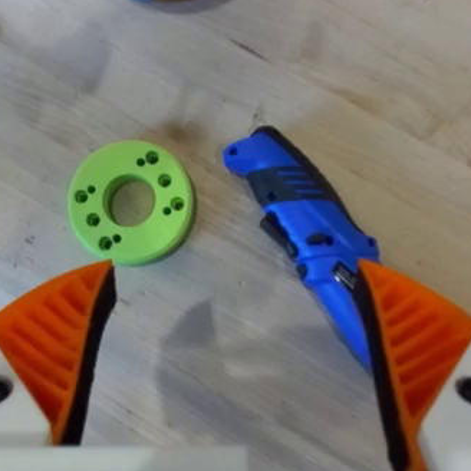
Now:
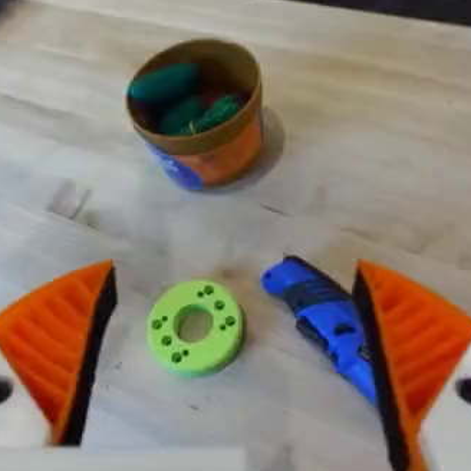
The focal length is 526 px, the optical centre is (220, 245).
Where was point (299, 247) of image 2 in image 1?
[275, 109]
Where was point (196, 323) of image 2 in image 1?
[131, 197]
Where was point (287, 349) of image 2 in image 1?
[244, 243]
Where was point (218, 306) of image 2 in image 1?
[164, 181]
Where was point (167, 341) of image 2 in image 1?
[94, 219]
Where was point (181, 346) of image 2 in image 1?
[112, 229]
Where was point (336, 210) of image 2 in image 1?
[331, 62]
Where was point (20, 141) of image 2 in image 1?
out of view
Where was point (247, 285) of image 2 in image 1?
[202, 152]
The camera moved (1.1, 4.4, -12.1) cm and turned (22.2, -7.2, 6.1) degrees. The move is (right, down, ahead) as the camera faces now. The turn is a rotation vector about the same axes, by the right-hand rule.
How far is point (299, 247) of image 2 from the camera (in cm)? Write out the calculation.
Match in image 1: (275, 109)
Lens distortion: small
Without the rotation = (275, 109) rotated by (-22.2, 7.2, -6.1) degrees = (338, 307)
Shift in y = 307 - 247 = 60 px
Pixels from centre = 307 - 245 = 62 px
Depth = (focal length · move down - pixels from centre · move ahead) / shift = (526 · 4.4 - 62 · (-12.1)) / 60 = (2314.4 - (-750.2)) / 60 = 3064.6 / 60 = 51.1 cm
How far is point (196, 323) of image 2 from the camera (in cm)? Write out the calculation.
Match in image 1: (131, 197)
Lens distortion: small
Without the rotation = (131, 197) rotated by (-22.2, 7.2, -6.1) degrees = (203, 411)
Shift in y = 411 - 323 = 88 px
Pixels from centre = 411 - 245 = 166 px
Depth = (focal length · move down - pixels from centre · move ahead) / shift = (526 · 4.4 - 166 · (-12.1)) / 88 = (2314.4 - (-2008.6)) / 88 = 4323 / 88 = 49.1 cm
